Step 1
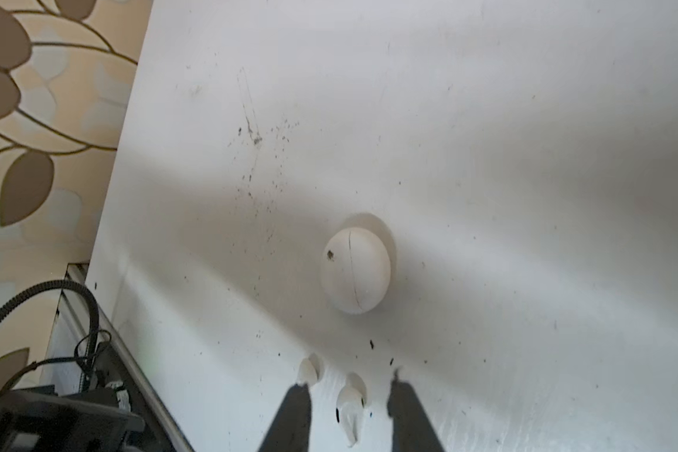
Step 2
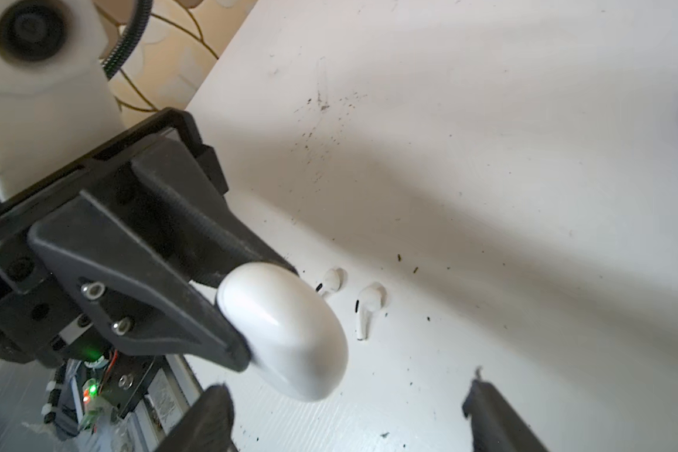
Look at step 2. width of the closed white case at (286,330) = 1.0 inches
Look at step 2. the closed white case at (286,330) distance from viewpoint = 4.4 inches
